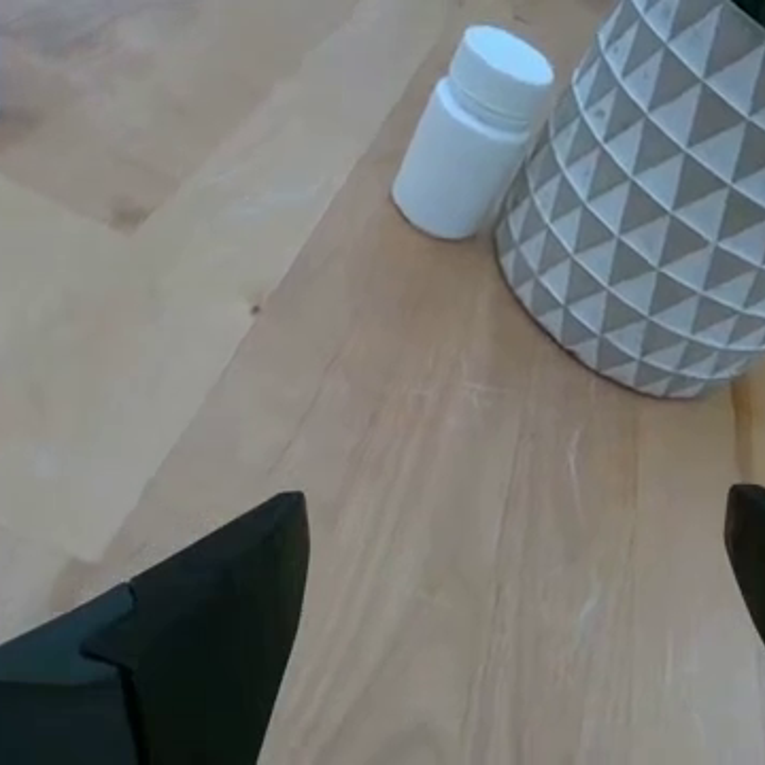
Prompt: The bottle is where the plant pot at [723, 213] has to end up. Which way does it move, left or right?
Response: Left.

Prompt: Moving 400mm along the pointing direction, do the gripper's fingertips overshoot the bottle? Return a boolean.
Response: True

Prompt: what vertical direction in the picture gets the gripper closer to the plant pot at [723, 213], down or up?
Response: Up.

